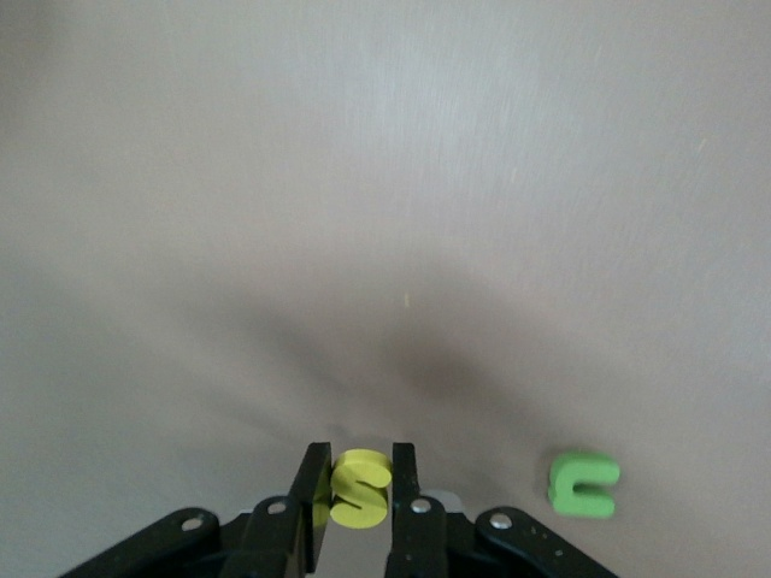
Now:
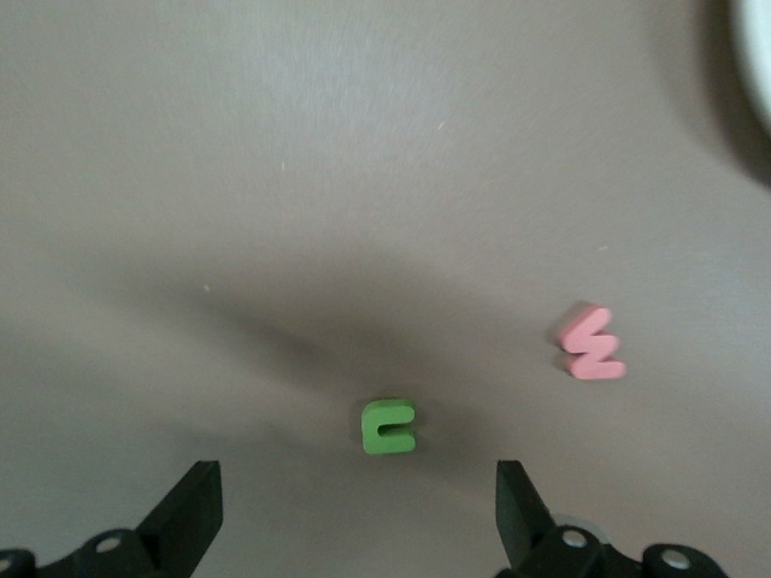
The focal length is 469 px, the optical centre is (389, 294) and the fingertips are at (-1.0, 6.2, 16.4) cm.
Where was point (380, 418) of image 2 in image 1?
[578, 472]
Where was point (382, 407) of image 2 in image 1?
[580, 460]
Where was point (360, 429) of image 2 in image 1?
[549, 481]
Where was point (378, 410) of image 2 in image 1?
[576, 463]
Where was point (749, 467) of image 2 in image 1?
out of view
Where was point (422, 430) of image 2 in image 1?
[617, 496]
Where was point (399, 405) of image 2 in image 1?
[601, 461]
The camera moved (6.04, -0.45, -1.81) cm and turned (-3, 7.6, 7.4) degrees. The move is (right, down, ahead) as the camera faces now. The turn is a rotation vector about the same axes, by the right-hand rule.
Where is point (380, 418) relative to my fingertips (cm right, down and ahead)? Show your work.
Match in image 1: (578, 472)
Lens distortion: small
Corrected for the turn = (578, 472) rotated by (3, -7.6, -7.4) degrees = (525, 417)
Shift in x = 525 - 380 = 145 px
Pixels from centre = 525 - 389 = 136 px
Depth = (focal length * move right - pixels from centre * move ahead) / shift = (469 * 6.04 - 136 * (-1.81)) / 145 = (2832.76 - (-246.16)) / 145 = 3078.92 / 145 = 21.2 cm
Right of the camera = (x - centre x) * depth / focal length = (380 - 389) * 21.2 / 469 = -0.4 cm
Down from the camera = (y - centre y) * depth / focal length = (418 - 294) * 21.2 / 469 = 5.6 cm
From the fingertips = (right, down, depth) - fingertips = (-0.4, 5.6, 21.2) - (-1.0, 6.2, 16.4) = (0.6, -0.6, 4.8) cm
Would closing now pinch that exact spot? no
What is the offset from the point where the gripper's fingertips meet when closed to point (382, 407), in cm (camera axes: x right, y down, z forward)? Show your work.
Match in image 1: (580, 460)
Lens distortion: small
Corrected for the turn = (580, 460) rotated by (3, -7.6, -7.4) degrees = (525, 406)
Shift in x = 525 - 382 = 143 px
Pixels from centre = 525 - 389 = 136 px
Depth = (focal length * move right - pixels from centre * move ahead) / shift = (469 * 6.04 - 136 * (-1.81)) / 143 = (2832.76 - (-246.16)) / 143 = 3078.92 / 143 = 21.5 cm
Right of the camera = (x - centre x) * depth / focal length = (382 - 389) * 21.5 / 469 = -0.3 cm
Down from the camera = (y - centre y) * depth / focal length = (407 - 294) * 21.5 / 469 = 5.2 cm
From the fingertips = (right, down, depth) - fingertips = (-0.3, 5.2, 21.5) - (-1.0, 6.2, 16.4) = (0.7, -1.0, 5.1) cm
Would closing now pinch that exact spot? no
